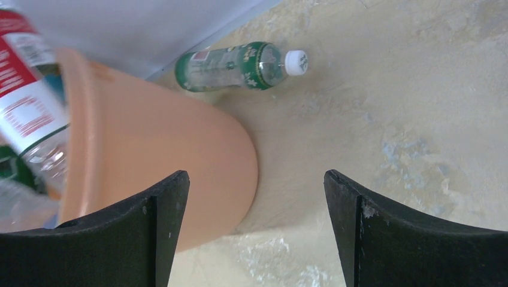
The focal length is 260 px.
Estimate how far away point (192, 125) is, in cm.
27.6
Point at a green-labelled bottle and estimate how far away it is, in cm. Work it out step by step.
Position in the image: (251, 66)
Edge pixels: (240, 45), (242, 86)
Apparent span = √((242 - 240)² + (86 - 45)²) = 41 px
Actual span ≈ 5.4 cm
Depth = focal length × actual span / apparent span = 260 × 5.4 / 41 = 34.2 cm
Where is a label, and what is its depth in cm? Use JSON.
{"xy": [34, 119], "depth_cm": 17.9}
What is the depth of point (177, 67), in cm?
41.6
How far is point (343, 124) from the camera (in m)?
0.316
